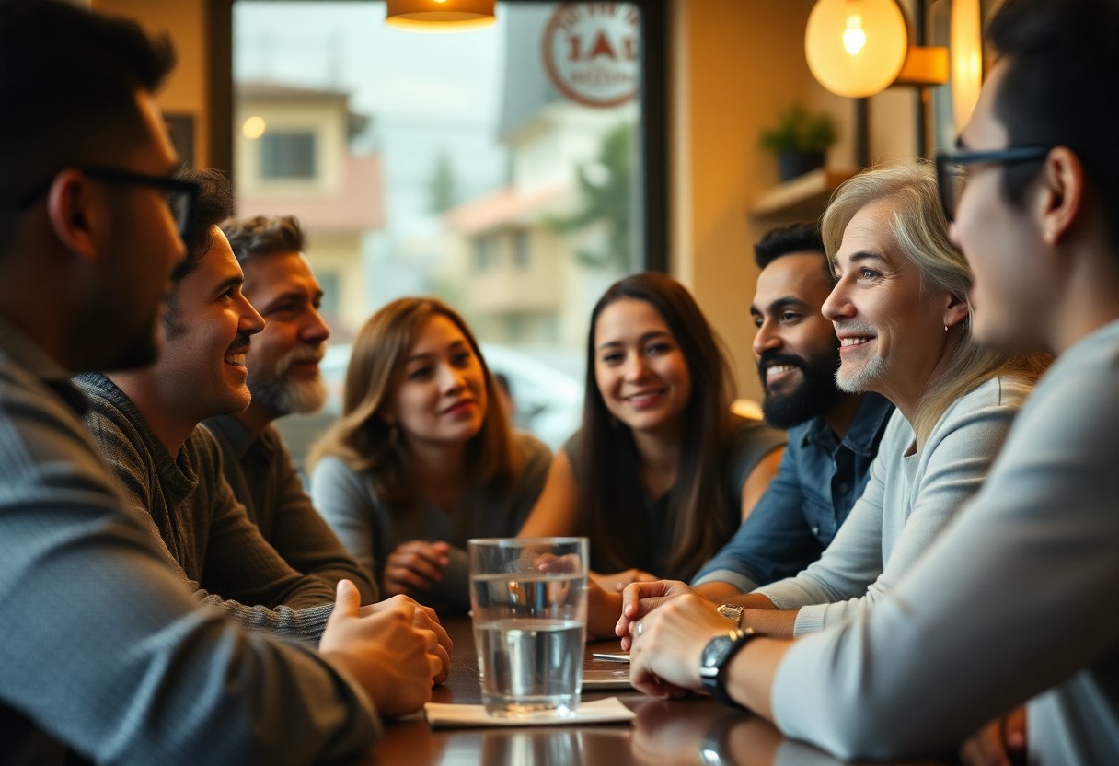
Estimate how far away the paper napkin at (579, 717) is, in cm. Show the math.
Endpoints: (425, 715), (631, 710)
Physical size ≈ 20.4 cm
Size in the image = √((631 − 425)² + (715 − 710)²) = 206 px
Focal length ≈ 1240 px
Distance from the camera = focal length × physical size ÷ size in the image = 1240 × 20.4 ÷ 206 = 122.8 cm
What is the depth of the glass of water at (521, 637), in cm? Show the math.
Endpoints: (525, 538), (525, 713)
Physical size ≈ 17.2 cm
Size in the image = 713 − 538 = 175 px
Distance from the camera = focal length × physical size ÷ size in the image = 1240 × 17.2 ÷ 175 = 121.9 cm
